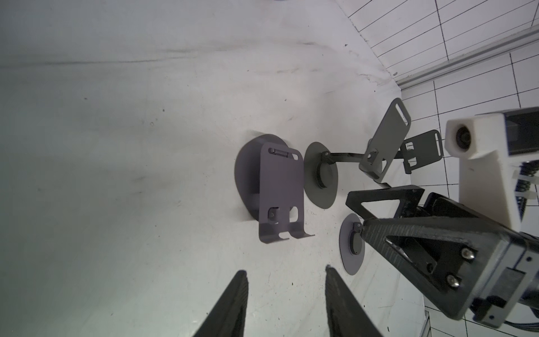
Checking: how far is the dark disc at (321, 195) from my camera right now? Measure in centimeters.
25.5
How far is the dark disc at (321, 195) located from the edge-on phone stand at (268, 167)? Measure in centimeters.
11.4
Estimate the actual length of the edge-on phone stand at (268, 167). Measure in centimeters.
9.7
Where along the depth axis is the edge-on phone stand at (268, 167), counting from the camera? Measure in centimeters.
16.9
